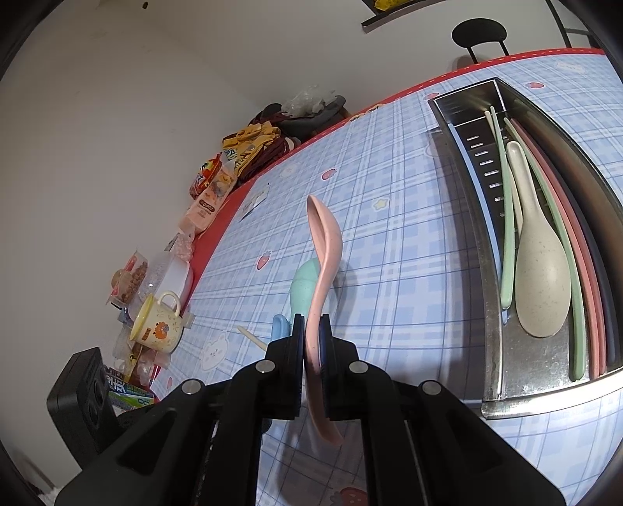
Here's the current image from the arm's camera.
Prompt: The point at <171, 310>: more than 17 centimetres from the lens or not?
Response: Yep

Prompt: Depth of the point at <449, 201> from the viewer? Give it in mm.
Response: About 167 millimetres.

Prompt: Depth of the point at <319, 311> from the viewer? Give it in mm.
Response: Around 115 millimetres.

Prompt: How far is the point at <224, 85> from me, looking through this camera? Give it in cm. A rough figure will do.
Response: Roughly 100 centimetres.

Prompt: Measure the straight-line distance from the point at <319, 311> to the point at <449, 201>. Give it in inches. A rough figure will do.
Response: 6 inches or so.

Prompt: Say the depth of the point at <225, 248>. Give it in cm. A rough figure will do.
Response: It's about 47 centimetres away.

